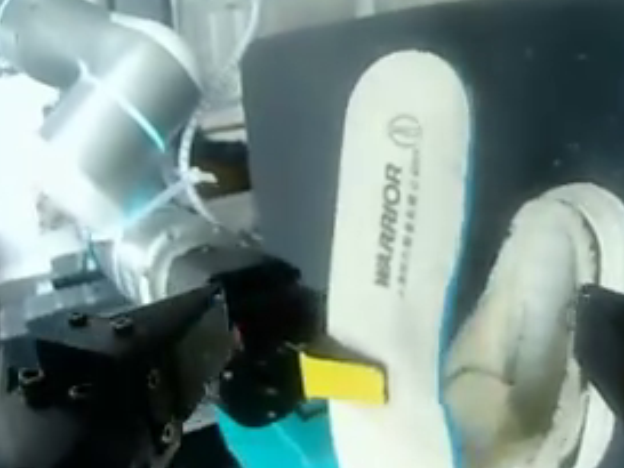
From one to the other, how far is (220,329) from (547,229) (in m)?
0.216

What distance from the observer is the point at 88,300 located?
1.724 metres

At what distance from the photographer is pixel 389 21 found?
15.30 inches

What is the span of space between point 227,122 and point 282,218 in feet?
2.664

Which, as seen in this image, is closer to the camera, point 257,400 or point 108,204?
point 257,400

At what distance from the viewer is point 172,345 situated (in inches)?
3.36

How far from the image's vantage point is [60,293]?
178.7cm

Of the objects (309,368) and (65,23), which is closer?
(309,368)

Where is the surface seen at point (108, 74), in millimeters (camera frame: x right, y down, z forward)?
(-168, -118, 350)

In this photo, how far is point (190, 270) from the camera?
12.36 inches

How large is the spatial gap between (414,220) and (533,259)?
133mm

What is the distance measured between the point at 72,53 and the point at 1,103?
18.842ft

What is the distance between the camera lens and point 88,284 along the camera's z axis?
6.072ft

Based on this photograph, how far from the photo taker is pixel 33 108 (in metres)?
4.962

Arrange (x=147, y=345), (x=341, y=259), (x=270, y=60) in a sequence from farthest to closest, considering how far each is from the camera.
(x=270, y=60), (x=341, y=259), (x=147, y=345)

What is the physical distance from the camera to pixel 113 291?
70.25 inches

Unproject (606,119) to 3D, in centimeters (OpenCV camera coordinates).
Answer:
(17.5, -6.2, 24.3)

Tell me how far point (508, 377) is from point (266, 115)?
1.589 ft

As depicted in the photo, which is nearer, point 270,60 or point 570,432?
point 570,432

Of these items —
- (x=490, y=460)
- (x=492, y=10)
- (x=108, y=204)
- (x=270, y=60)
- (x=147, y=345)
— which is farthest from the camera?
(x=270, y=60)

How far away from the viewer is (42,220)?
5605mm

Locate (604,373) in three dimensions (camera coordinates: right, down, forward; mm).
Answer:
(57, 32, 83)

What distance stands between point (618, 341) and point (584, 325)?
0.015 meters
